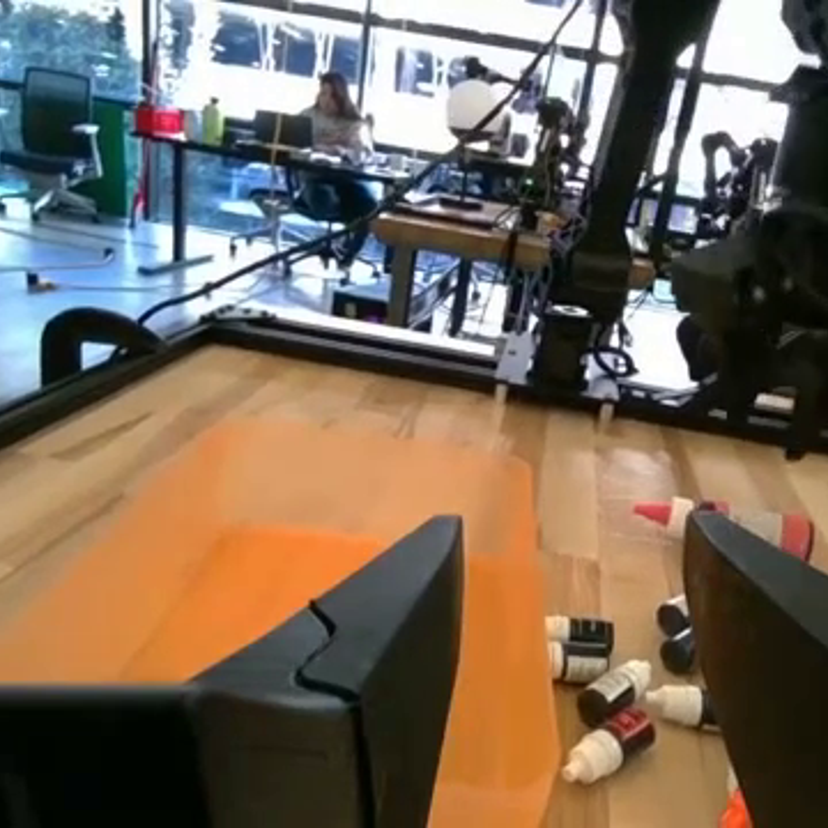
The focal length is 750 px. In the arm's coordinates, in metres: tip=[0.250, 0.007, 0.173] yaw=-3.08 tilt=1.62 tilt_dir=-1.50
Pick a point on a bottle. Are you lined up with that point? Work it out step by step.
Bottle: pixel (622, 739)
Where the gripper would land if lowered vertically: below the image
Offset right in the image ≈ 0.064 m
Offset up in the image ≈ 0.163 m
Image right, in the arm's axes = (cos(yaw), sin(yaw)) = (cos(-3.08), sin(-3.08)) = (-0.998, -0.062)
Image up, in the arm's axes = (-sin(yaw), cos(yaw)) = (0.062, -0.998)
Move = offset right × image right + offset up × image up = 0.064 × (-0.998, -0.062) + 0.163 × (0.062, -0.998) = (-0.054, -0.167) m
Goal = tip + move = (0.250, 0.007) + (-0.054, -0.167) = (0.196, -0.160) m
Length of the move = √((-0.054)² + (-0.167)²) = 0.176 m
Lined up (within 0.02 m)? 0.176 ≥ 0.02, so no
